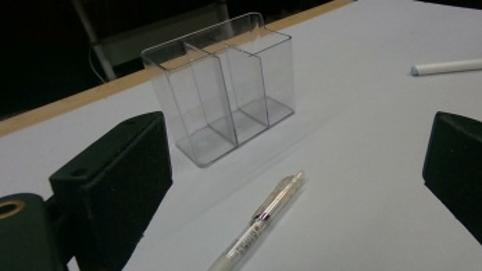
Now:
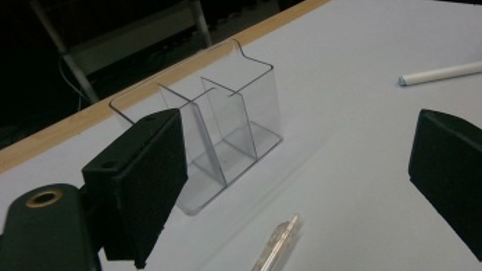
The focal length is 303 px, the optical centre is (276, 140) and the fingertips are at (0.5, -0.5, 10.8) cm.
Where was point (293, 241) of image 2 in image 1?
[296, 194]
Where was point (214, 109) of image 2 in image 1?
[234, 83]
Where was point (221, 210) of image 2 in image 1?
[231, 166]
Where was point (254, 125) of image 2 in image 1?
[269, 100]
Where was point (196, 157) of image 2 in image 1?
[213, 121]
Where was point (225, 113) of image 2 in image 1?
[244, 88]
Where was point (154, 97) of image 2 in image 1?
[180, 58]
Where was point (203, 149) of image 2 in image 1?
[221, 113]
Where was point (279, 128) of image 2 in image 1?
[292, 103]
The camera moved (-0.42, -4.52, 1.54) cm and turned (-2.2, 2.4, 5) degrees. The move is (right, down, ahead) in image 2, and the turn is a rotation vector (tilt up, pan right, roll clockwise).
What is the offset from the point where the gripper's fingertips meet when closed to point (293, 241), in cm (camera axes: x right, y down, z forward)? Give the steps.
Match in image 1: (296, 194)
Lens distortion: small
Corrected for the turn = (296, 194) rotated by (2.2, -2.4, -5) degrees = (287, 181)
Parallax in y = 181 − 241 = -60 px
Pixels from centre = 181 − 140 = 41 px
Depth = (focal length × move down − pixels from centre × move ahead) / parallax = (303 × (-4.52) − 41 × 1.54) / (-60) = (-1369.56 − 63.14) / (-60) = -1432.7 / (-60) = 23.9 cm
Right of the camera = (x − centre x) × depth / focal length = (293 − 276) × 23.9 / 303 = 1.3 cm
Down from the camera = (y − centre y) × depth / focal length = (241 − 140) × 23.9 / 303 = 8.0 cm
From the fingertips = (right, down, depth) − fingertips = (1.3, 8.0, 23.9) − (0.5, -0.5, 10.8) = (0.8, 8.5, 13.1) cm
Between the fingers? no
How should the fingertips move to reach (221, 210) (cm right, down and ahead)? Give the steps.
Match in image 1: (231, 166)
Lens distortion: small
Corrected for the turn = (231, 166) rotated by (2.2, -2.4, -5) degrees = (220, 159)
Parallax in y = 159 − 210 = -51 px
Pixels from centre = 159 − 140 = 19 px
Depth = (focal length × move down − pixels from centre × move ahead) / parallax = (303 × (-4.52) − 19 × 1.54) / (-51) = (-1369.56 − 29.26) / (-51) = -1398.82 / (-51) = 27.4 cm
Right of the camera = (x − centre x) × depth / focal length = (221 − 276) × 27.4 / 303 = -5.0 cm
Down from the camera = (y − centre y) × depth / focal length = (210 − 140) × 27.4 / 303 = 6.3 cm
From the fingertips = (right, down, depth) − fingertips = (-5.0, 6.3, 27.4) − (0.5, -0.5, 10.8) = (-5.5, 6.8, 16.6) cm
Between the fingers? no
